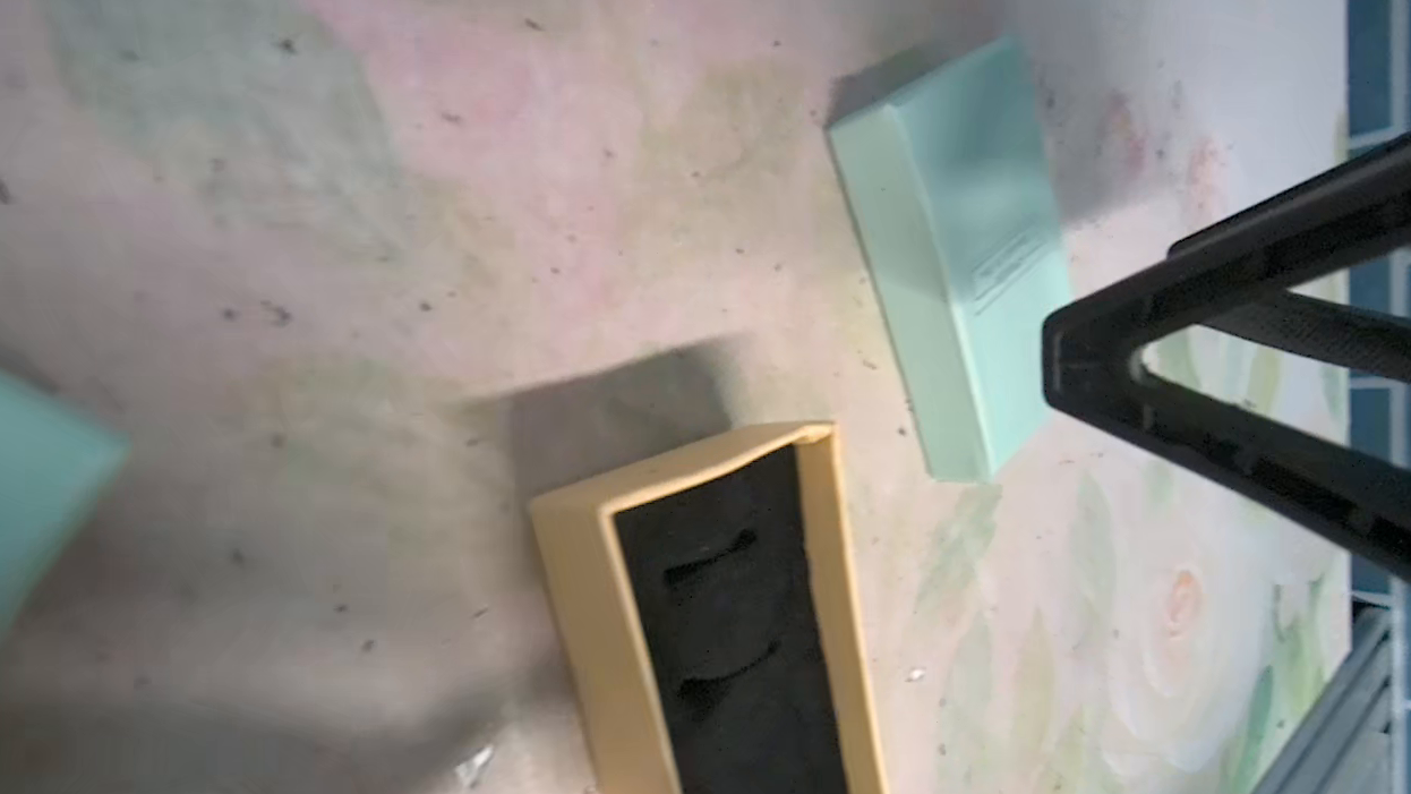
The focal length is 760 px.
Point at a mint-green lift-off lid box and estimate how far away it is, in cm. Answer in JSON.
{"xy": [935, 153], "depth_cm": 15.0}
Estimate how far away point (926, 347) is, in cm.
16.6
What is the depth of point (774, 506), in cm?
12.8
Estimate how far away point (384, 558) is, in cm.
10.8
